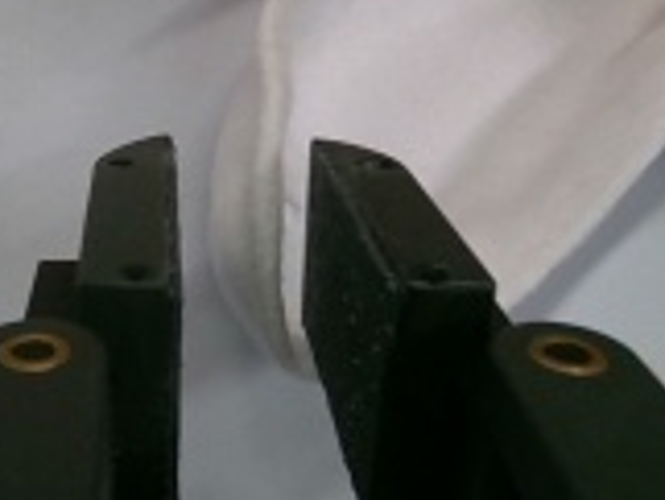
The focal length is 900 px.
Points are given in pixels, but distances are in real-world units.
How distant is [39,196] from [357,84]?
6.0 cm

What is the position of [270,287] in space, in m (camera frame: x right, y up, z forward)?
(-0.008, -0.005, 0.112)

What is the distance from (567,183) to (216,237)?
0.06 m

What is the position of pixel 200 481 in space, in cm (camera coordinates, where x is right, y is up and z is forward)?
(-1.7, -3.0, 11.6)

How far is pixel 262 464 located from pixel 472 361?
1.97 inches

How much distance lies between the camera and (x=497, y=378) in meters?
0.07

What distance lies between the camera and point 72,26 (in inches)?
5.58

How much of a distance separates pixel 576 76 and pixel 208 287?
9.3 centimetres

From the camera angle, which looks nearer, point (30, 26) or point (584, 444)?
point (584, 444)

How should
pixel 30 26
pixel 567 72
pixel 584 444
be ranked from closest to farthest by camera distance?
pixel 584 444, pixel 30 26, pixel 567 72

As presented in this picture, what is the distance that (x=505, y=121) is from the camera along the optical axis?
0.17m

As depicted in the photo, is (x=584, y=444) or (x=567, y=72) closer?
(x=584, y=444)

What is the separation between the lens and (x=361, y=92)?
0.511 feet

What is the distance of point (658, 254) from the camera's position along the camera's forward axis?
173mm

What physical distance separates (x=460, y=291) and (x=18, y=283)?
66 millimetres

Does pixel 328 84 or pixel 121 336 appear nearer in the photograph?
pixel 121 336

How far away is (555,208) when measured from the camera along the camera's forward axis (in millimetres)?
149

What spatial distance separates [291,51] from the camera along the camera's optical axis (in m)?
0.14

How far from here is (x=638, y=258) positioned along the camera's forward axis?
0.17 meters

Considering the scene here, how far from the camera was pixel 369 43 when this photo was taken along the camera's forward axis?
163mm

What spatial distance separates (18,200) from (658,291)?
0.11m

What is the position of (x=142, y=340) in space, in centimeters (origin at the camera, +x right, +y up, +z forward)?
(-1.6, -0.8, 7.4)

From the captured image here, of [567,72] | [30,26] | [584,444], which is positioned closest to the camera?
[584,444]
